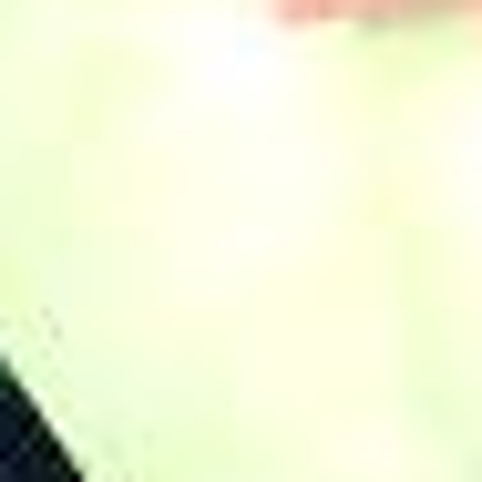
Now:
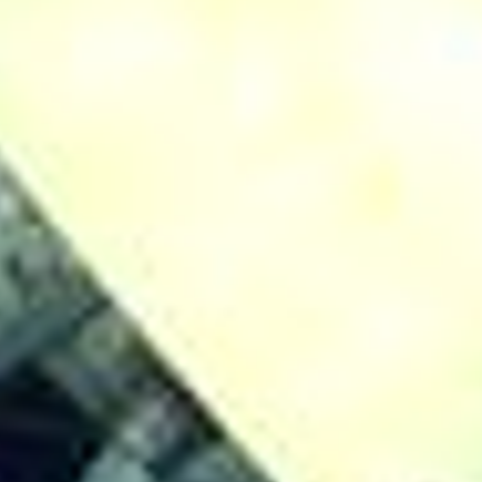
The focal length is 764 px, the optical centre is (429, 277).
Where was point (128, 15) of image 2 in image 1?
[18, 71]
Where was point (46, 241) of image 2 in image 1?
hidden
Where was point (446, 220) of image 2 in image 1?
[365, 394]
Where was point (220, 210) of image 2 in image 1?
[115, 320]
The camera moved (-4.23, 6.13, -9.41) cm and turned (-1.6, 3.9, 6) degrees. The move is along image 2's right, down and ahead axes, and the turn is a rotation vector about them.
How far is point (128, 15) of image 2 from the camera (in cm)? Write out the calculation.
In image 1: (18, 71)
Lens distortion: too large to triangulate
Depth by eye ≈ 36.9 cm
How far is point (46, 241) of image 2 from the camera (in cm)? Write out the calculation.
In image 1: hidden, so can't triangulate
Depth by eye ≈ 173.5 cm
